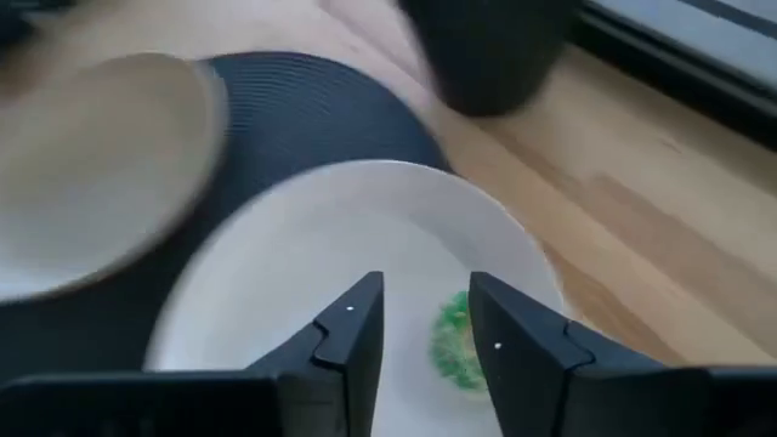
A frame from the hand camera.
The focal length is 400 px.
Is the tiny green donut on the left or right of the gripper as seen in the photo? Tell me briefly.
From what I can see, right.
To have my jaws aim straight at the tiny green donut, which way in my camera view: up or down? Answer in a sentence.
Nudge it down.
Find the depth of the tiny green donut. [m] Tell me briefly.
Depth: 0.175 m.
